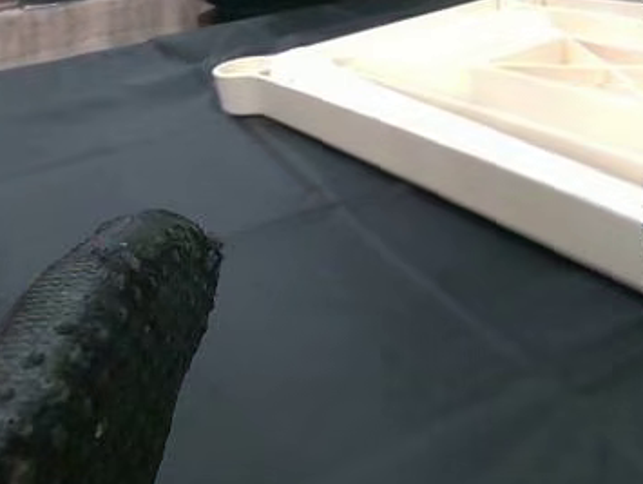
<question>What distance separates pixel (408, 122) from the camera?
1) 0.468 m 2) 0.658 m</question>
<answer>1) 0.468 m</answer>
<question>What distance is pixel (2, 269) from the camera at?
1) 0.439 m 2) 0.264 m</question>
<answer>1) 0.439 m</answer>
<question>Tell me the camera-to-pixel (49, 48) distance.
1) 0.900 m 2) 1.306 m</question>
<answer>2) 1.306 m</answer>
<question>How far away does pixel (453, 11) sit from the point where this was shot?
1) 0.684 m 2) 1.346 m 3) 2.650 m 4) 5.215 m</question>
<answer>1) 0.684 m</answer>
